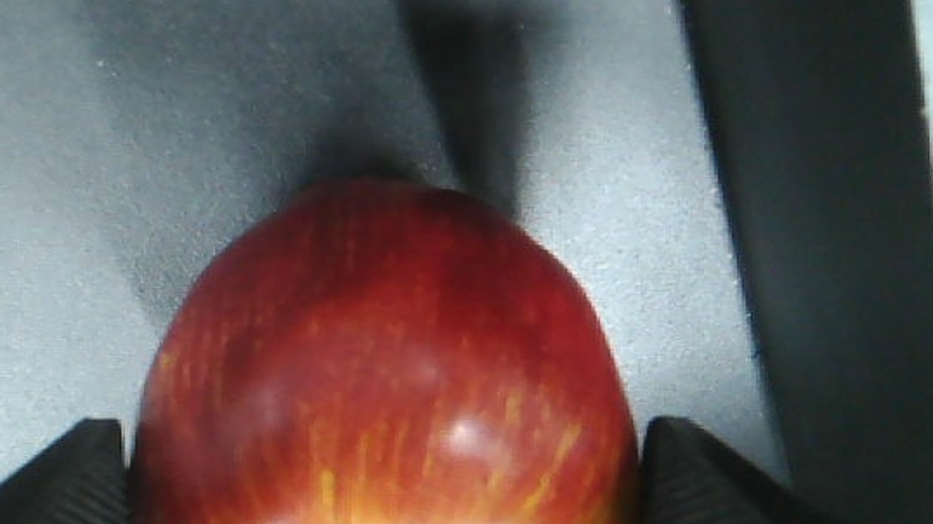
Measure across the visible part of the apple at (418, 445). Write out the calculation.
Physical size ≈ 6.0 cm
Opposite edges: (136, 445), (635, 445)
Apparent size = 635 − 136 = 499 px
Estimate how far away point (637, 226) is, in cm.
16.1
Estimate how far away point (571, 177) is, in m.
0.157
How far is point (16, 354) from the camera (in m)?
0.176
